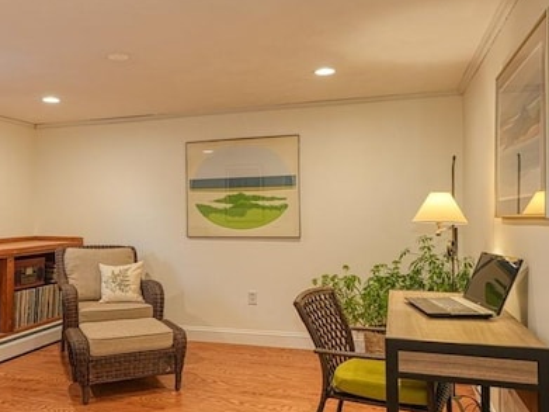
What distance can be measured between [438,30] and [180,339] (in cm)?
251

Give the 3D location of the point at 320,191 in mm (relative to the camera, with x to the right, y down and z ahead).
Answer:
(393, -126, 4452)

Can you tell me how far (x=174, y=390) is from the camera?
337cm

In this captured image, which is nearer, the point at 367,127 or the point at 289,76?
the point at 289,76

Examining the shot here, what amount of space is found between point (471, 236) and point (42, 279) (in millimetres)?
3705

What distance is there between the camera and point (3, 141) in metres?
4.62

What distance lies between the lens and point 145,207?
4804 mm

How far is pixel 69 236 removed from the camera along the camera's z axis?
16.4ft

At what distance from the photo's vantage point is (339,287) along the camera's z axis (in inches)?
163

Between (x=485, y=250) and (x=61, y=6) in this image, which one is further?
(x=485, y=250)

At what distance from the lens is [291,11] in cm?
238

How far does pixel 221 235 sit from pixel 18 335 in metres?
1.99

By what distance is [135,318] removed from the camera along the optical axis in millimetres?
3797

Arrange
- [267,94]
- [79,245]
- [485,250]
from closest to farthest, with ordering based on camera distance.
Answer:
[485,250] < [267,94] < [79,245]

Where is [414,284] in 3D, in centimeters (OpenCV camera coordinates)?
(93, 53, 348)

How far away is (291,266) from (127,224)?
5.62 ft

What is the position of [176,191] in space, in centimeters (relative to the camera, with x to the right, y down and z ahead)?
(-97, -14, 473)

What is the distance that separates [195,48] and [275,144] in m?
1.78

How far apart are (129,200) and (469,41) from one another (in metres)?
3.30

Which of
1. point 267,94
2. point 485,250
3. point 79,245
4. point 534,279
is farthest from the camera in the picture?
point 79,245

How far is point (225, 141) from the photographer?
460 centimetres

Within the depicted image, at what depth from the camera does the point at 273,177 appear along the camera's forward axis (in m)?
4.52
